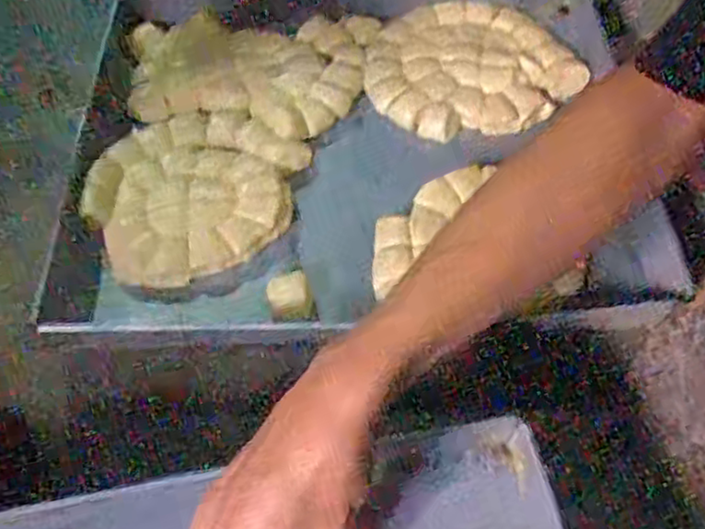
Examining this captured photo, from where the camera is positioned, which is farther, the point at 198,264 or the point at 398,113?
the point at 398,113

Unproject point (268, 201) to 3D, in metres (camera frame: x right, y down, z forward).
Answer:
(-0.076, -0.057, 0.626)

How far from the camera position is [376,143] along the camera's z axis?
666 millimetres

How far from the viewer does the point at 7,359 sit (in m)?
0.50

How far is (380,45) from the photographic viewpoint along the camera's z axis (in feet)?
2.35

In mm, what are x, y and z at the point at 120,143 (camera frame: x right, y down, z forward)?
(-225, -117, 674)

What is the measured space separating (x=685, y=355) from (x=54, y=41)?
588 mm

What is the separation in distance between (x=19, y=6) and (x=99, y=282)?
0.23m

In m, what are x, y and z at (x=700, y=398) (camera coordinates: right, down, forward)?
(0.273, 0.105, 0.539)

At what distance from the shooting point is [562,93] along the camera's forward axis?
67.9 cm

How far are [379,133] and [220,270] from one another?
8.10 inches

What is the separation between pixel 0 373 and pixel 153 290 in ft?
0.43

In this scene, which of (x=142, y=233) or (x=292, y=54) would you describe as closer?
(x=142, y=233)

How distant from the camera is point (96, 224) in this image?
0.61 metres

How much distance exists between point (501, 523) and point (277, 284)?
264 mm

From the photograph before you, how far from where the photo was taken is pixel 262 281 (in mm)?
601

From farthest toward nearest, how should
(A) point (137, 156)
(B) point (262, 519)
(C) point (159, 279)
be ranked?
(A) point (137, 156) > (C) point (159, 279) > (B) point (262, 519)

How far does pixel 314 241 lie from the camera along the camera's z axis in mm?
619

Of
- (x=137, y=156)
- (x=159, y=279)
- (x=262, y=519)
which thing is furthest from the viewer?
(x=137, y=156)

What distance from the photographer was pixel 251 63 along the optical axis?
707 millimetres

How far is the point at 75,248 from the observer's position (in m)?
0.59

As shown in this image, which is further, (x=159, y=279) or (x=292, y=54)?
(x=292, y=54)

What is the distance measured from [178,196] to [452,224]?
0.823 feet
